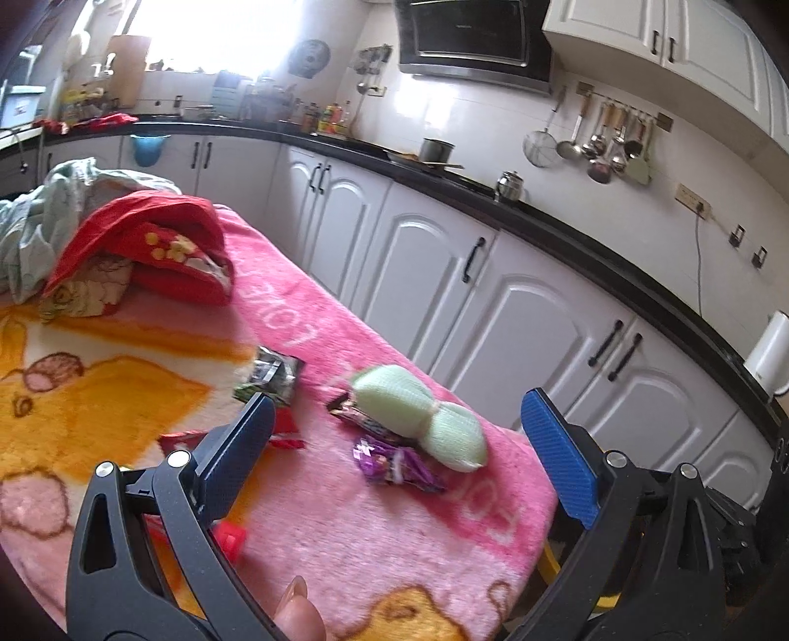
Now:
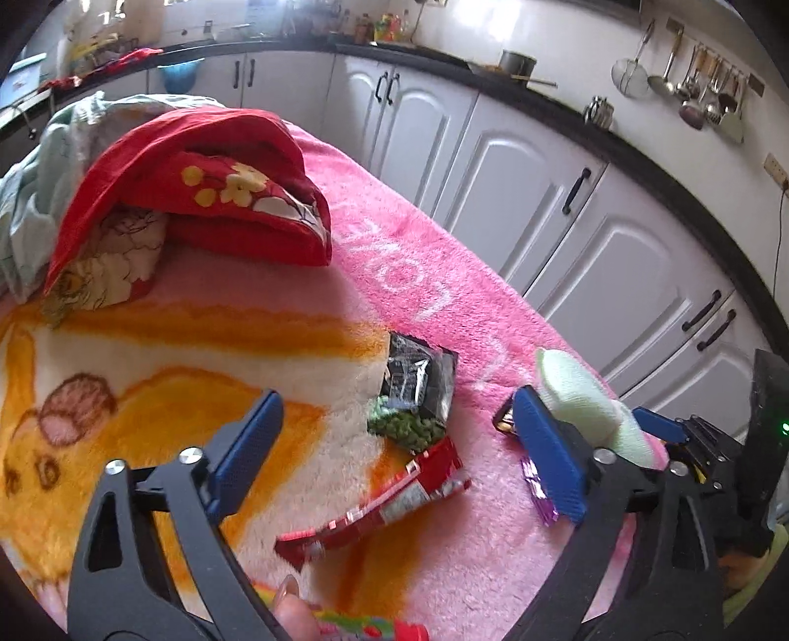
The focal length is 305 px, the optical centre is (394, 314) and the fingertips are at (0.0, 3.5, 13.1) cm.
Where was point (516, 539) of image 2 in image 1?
[344, 495]
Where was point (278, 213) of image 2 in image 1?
[199, 268]
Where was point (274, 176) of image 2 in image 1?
[201, 245]
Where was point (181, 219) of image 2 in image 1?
[141, 267]
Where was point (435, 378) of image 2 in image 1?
[281, 371]
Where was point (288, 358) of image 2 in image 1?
[195, 358]
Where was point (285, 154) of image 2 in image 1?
[211, 232]
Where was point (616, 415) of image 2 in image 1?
[429, 408]
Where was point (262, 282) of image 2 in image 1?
[186, 315]
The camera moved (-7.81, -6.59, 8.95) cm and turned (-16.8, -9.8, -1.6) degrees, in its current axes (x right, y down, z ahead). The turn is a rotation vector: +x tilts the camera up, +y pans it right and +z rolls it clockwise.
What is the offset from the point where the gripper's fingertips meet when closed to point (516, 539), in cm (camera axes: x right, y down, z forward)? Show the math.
Match in image 1: (344, 495)
Lens distortion: too large to triangulate
Depth ≈ 13.5 cm
Right of the camera ≈ 7.4 cm
Down from the camera ≈ 13.6 cm
Offset = (right, down, depth) − fingertips = (7.4, 13.6, 13.5) − (0.0, 3.5, 13.1) = (7.4, 10.1, 0.4) cm
Would closing now pinch that exact spot? no
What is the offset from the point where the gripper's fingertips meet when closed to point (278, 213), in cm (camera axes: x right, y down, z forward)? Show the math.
Match in image 1: (199, 268)
Lens distortion: large, but it has little effect on this depth
With the camera's turn undone = (199, 268) rotated by (16.8, 9.8, 1.6) degrees = (255, 173)
Parallax in y = 173 − 213 = -40 px
Pixels from centre = 173 − 314 = -141 px
Depth = (focal length × move down − pixels from centre × move ahead) ÷ parallax = (305 × (-6.59) − (-141) × 8.95) ÷ (-40) = (-2009.95 − (-1261.95)) ÷ (-40) = -748 ÷ (-40) = 18.7 cm
Right of the camera ≈ -7.8 cm
Down from the camera ≈ -6.9 cm
Offset = (right, down, depth) − fingertips = (-7.8, -6.9, 18.7) − (0.0, 3.5, 13.1) = (-7.8, -10.4, 5.6) cm
Would closing now pinch that exact spot? no
